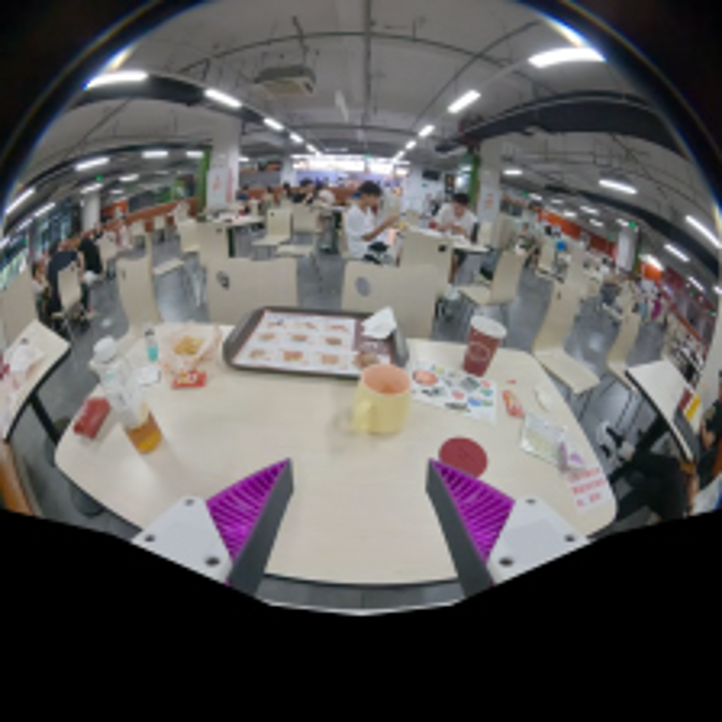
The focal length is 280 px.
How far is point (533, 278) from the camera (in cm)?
515.2
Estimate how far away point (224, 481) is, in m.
0.36
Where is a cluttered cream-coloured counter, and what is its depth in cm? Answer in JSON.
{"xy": [323, 436], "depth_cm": 46.1}
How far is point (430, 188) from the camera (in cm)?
674.2
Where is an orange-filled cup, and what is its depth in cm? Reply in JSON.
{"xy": [385, 401], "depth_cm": 43.1}
